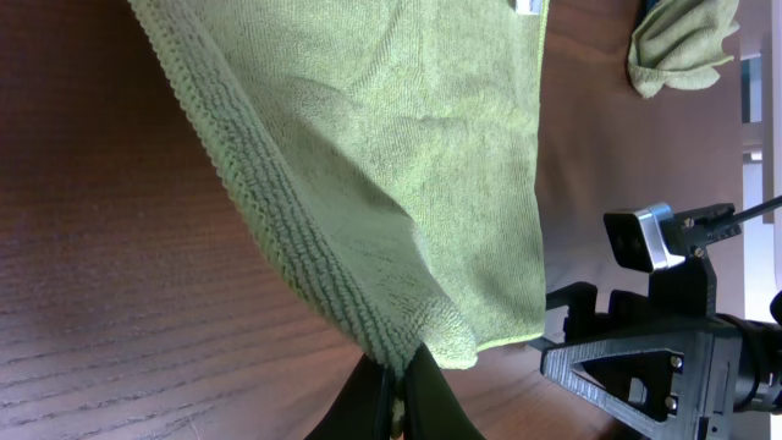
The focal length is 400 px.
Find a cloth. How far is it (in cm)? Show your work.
Pixel: (682, 31)
Edge pixels: (629, 48), (721, 48)
Size in the image = 721 - 629 = 92 px
Actual size ~ 9.7 cm
Depth = focal length * actual size / size in the image = 400 * 9.7 / 92 = 42.2 cm
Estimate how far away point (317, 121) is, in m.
0.197
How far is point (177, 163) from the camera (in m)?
0.165
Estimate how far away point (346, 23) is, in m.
0.209
